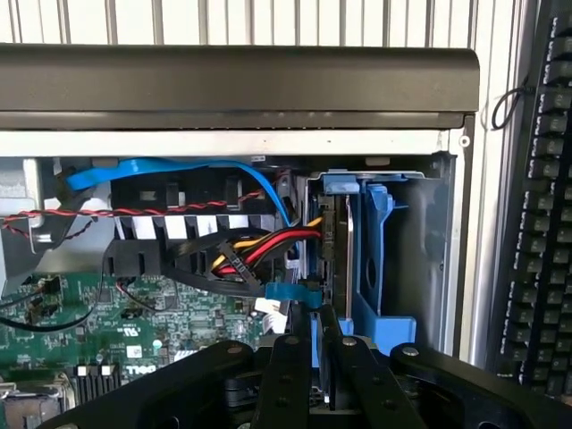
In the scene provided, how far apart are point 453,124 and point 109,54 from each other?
15.3 centimetres

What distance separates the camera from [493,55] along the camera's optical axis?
12.84 inches

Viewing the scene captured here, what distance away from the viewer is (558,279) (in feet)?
1.045

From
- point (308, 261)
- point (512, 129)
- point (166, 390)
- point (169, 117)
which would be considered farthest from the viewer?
point (512, 129)

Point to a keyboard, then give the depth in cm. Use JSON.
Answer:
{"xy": [545, 223], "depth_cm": 30.9}

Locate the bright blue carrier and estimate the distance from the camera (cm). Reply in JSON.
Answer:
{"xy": [376, 232], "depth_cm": 20.6}

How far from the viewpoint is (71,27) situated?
0.997 feet

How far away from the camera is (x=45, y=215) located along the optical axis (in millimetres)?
162

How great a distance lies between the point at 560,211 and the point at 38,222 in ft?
1.282

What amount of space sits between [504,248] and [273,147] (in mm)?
297

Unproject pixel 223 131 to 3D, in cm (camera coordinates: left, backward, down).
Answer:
(2.7, -15.3, -3.8)

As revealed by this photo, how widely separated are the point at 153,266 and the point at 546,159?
0.338 metres

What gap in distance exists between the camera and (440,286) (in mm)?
182

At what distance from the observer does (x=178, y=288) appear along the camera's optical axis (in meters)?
0.319

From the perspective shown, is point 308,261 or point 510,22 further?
point 510,22

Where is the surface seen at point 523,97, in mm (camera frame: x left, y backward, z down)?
(-223, -326, -113)

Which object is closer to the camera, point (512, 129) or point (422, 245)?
point (422, 245)

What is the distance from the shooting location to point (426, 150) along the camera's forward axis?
0.520ft

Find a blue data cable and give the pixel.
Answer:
[143,166]

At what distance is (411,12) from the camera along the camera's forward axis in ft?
1.047

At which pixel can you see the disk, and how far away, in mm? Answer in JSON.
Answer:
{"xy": [342, 255], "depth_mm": 183}
